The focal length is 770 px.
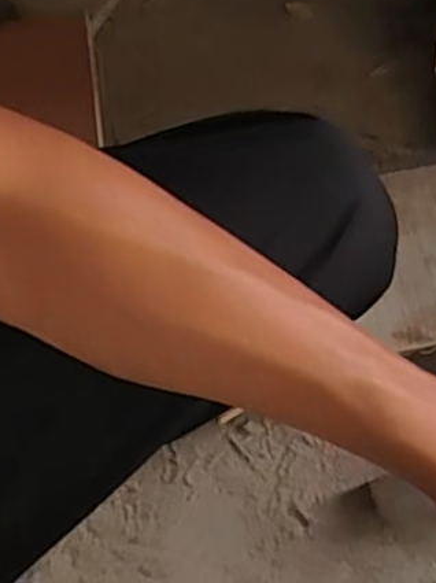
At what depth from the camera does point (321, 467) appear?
2.013ft

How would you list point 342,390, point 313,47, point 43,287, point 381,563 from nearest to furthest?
point 43,287, point 342,390, point 381,563, point 313,47

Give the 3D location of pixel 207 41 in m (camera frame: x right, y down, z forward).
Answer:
(-0.009, -0.243, 0.755)

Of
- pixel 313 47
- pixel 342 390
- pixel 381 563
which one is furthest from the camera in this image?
pixel 313 47

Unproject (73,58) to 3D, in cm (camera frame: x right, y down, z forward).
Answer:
(-12.4, -20.1, 68.0)

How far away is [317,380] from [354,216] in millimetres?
112

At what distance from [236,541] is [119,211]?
0.39 metres

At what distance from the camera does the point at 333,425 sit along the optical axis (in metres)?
0.33

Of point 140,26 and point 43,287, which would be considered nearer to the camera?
point 43,287

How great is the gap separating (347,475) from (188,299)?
0.37m

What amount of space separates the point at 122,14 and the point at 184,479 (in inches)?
17.52

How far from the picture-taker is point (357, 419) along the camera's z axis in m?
0.32

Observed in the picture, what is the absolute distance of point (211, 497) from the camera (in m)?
0.61

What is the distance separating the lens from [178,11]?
0.77 metres

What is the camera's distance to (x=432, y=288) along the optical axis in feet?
1.94

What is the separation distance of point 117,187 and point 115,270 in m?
0.03

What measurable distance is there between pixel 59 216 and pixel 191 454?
1.245ft

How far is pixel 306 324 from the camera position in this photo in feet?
1.02

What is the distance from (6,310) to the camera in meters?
0.29

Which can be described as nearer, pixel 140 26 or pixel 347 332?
pixel 347 332

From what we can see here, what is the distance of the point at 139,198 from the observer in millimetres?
296

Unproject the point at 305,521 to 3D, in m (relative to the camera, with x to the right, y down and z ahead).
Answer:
(0.068, 0.180, 0.600)
